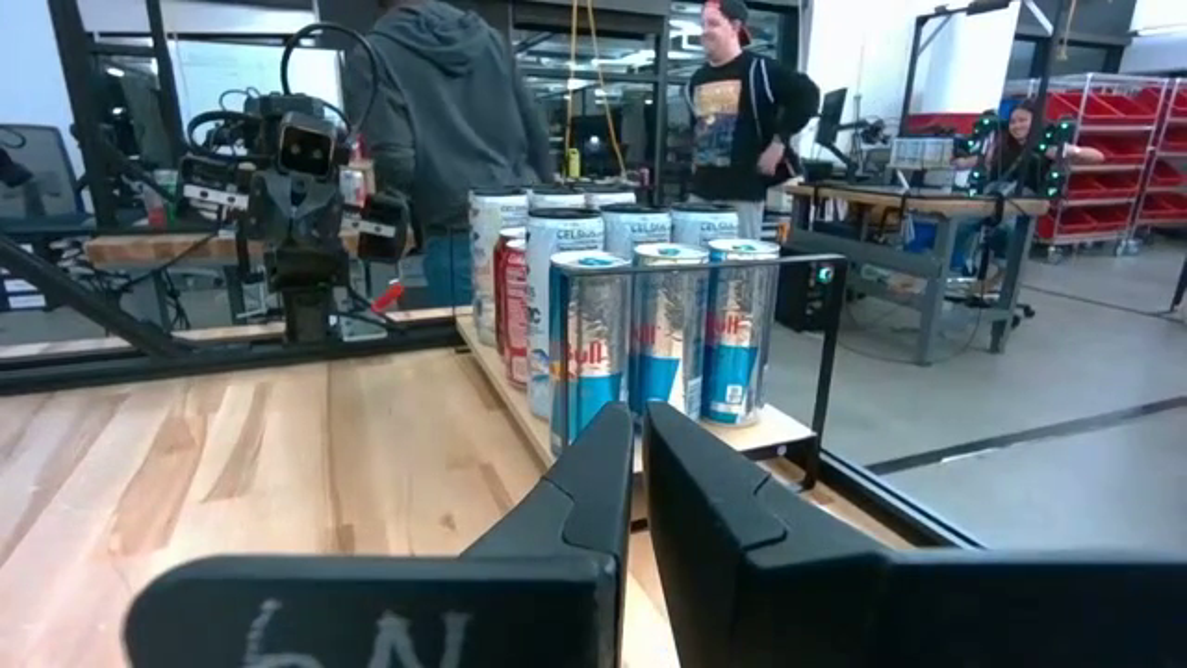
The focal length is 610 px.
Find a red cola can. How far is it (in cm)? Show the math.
Position in the image: (512, 321)
Edges: (514, 240), (514, 385)
Apparent size = 385 − 240 = 145 px
Real size ≈ 12.1 cm
Distance from the camera = focal length × real size ÷ apparent size = 610 × 12.1 ÷ 145 = 50.9 cm
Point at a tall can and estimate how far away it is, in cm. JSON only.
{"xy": [670, 294], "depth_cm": 40.0}
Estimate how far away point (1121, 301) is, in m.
3.945
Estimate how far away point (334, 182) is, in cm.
53.4
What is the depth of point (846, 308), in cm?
392.1
